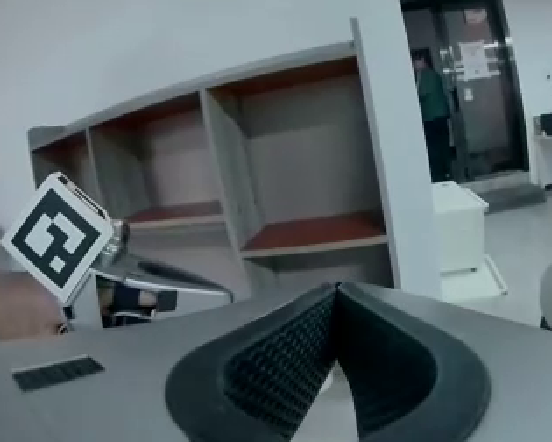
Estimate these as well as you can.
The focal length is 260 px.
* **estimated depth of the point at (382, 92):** 16.5 inches.
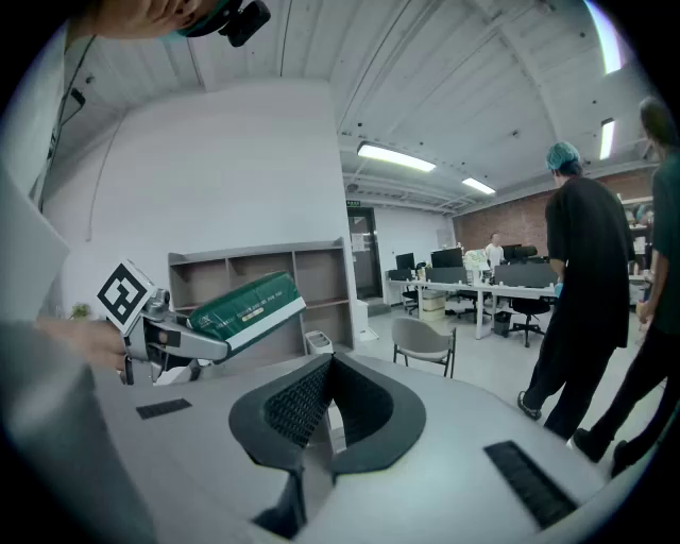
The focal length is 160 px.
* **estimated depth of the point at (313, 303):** 32.4 inches.
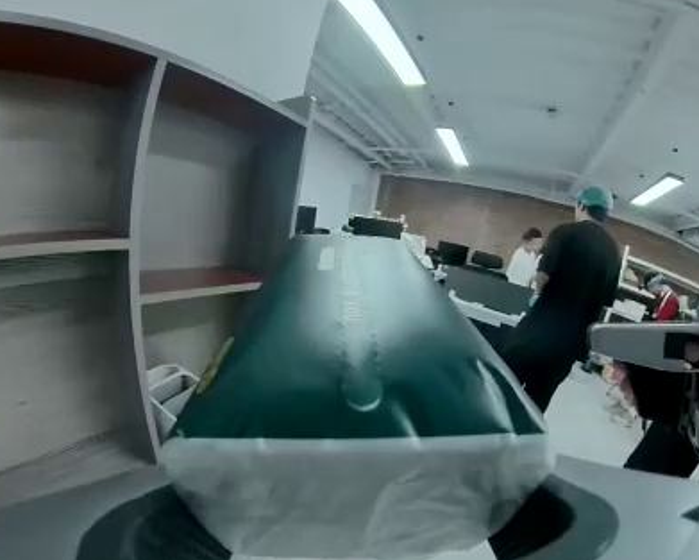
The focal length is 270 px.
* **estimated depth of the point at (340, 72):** 102.6 inches.
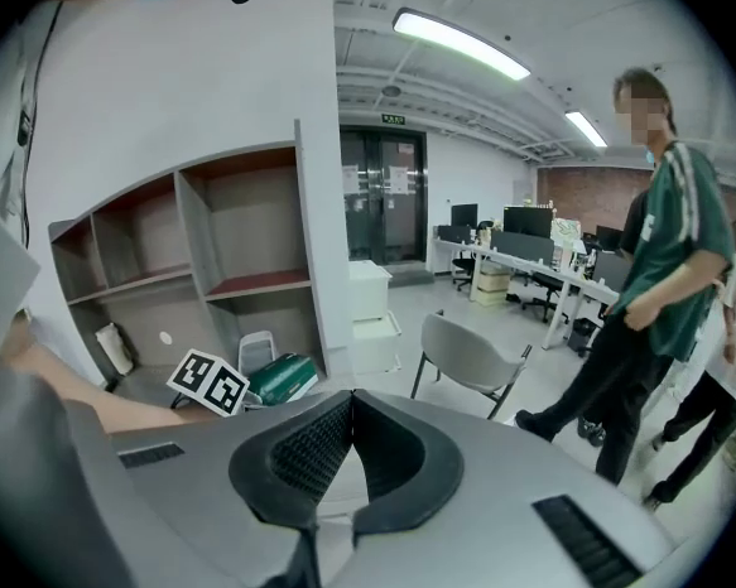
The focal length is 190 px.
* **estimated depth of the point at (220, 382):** 7.9 inches.
